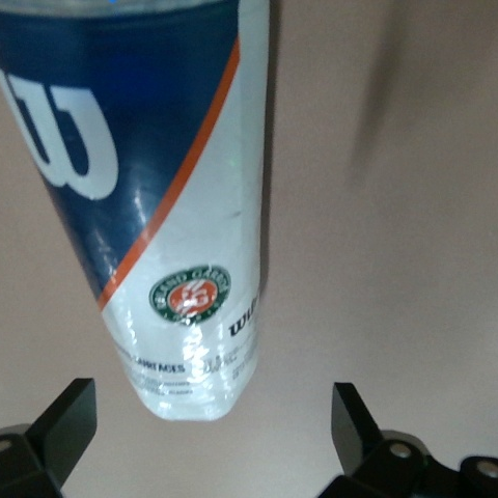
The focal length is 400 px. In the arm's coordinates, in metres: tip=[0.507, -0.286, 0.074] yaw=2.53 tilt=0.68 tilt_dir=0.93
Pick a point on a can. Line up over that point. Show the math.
Can: pixel (136, 98)
Going straight down, the gripper lands at: (216, 372)
Gap right in the image: about -0.010 m
Gap up in the image: about 0.124 m
Image right, in the arm's axes = (cos(yaw), sin(yaw)) = (cos(2.53), sin(2.53)) = (-0.819, 0.574)
Image up, in the arm's axes = (-sin(yaw), cos(yaw)) = (-0.574, -0.819)
Move = gap right * image right + gap up * image up = -0.010 * (-0.819, 0.574) + 0.124 * (-0.574, -0.819) = (-0.063, -0.107) m
Goal = tip + move = (0.507, -0.286) + (-0.063, -0.107) = (0.444, -0.393) m
Distance to move = sqrt((-0.063)^2 + (-0.107)^2) = 0.124 m
Lined up to begin with (within 0.02 m)? 0.124 >= 0.02, so no
